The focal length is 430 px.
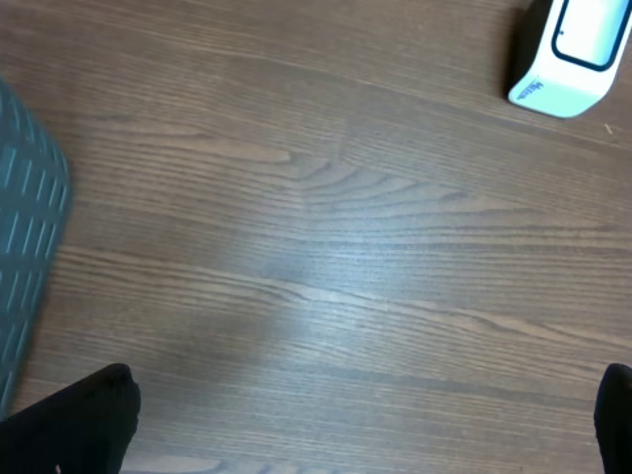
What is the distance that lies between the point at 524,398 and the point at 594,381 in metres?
0.09

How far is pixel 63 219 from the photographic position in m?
0.37

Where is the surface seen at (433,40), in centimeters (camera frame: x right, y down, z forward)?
(12.7, -21.1, 45.0)

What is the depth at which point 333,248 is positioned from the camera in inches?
16.18

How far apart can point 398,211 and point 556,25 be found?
9.15 inches

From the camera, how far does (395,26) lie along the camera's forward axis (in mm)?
445

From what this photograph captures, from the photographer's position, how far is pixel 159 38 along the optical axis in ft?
1.35

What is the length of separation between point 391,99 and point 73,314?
1.167ft

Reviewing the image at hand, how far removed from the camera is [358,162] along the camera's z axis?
424mm

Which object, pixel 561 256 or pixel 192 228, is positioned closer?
pixel 192 228

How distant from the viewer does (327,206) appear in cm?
41.5

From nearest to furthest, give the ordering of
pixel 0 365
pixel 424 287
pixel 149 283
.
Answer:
pixel 0 365, pixel 149 283, pixel 424 287

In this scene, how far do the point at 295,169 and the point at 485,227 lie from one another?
204mm

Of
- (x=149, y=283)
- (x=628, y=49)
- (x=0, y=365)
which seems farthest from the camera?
(x=628, y=49)

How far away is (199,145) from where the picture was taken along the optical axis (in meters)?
0.40

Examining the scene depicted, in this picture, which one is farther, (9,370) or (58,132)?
(58,132)

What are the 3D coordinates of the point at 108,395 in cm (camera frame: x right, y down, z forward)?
(-4.1, 3.2, 8.8)

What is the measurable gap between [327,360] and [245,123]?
236mm

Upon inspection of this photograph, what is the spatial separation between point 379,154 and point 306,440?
0.28 m

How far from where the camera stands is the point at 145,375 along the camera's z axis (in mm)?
377

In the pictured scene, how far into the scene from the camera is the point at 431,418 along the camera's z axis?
40.7cm

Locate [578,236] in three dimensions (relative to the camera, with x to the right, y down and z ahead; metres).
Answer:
(0.290, -0.001, 0.449)

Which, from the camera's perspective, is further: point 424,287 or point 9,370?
point 424,287
